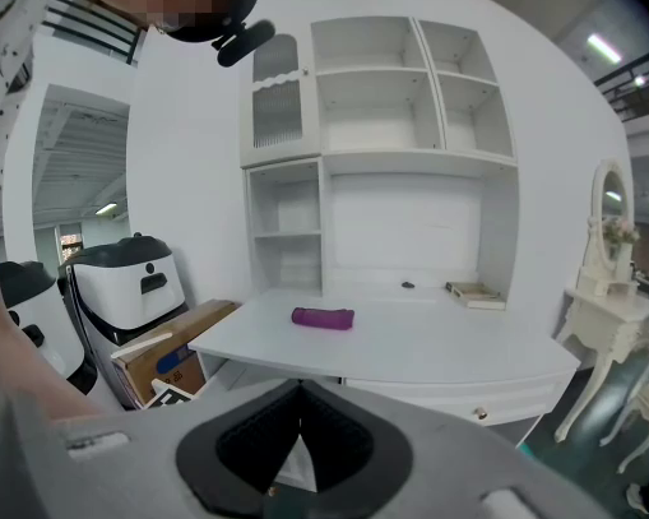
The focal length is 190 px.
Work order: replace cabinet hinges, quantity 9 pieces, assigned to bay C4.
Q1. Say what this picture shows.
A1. It shows a wide-angle view of a white desk with mostly empty shelves above it, with a purple roll lying on the desktop.

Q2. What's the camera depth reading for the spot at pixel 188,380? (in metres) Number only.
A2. 0.562

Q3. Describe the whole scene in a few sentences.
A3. A white desk with open shelves and a cabinet above it stands against a white wall, with a purple rolled item and a few small things on its surface. To the left are white and black containers and a cardboard box, and to the right is an ornate white table with an oval mirror. Part of a grey and black device fills the bottom of the view.

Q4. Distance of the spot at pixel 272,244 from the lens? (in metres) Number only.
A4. 0.828

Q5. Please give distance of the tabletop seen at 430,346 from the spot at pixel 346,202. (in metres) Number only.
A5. 0.646

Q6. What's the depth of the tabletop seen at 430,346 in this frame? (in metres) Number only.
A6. 0.393

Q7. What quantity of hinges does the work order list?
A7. 9 pieces

